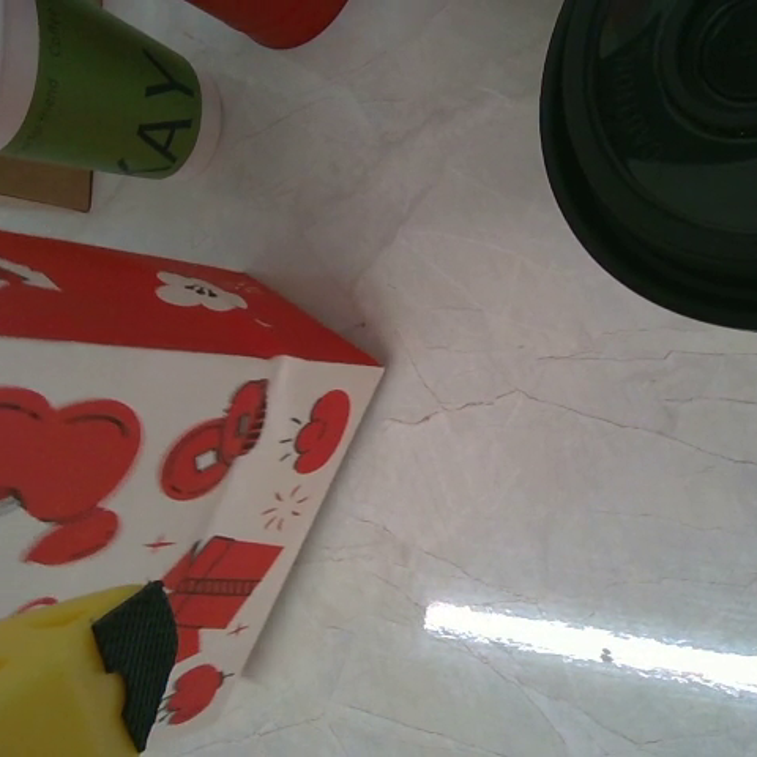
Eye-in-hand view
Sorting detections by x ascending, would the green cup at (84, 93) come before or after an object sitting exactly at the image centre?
before
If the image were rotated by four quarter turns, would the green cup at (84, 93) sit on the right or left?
left
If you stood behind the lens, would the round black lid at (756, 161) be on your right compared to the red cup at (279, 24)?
yes
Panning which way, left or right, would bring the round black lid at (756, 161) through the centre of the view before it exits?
right
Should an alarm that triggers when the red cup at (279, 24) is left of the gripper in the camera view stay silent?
no
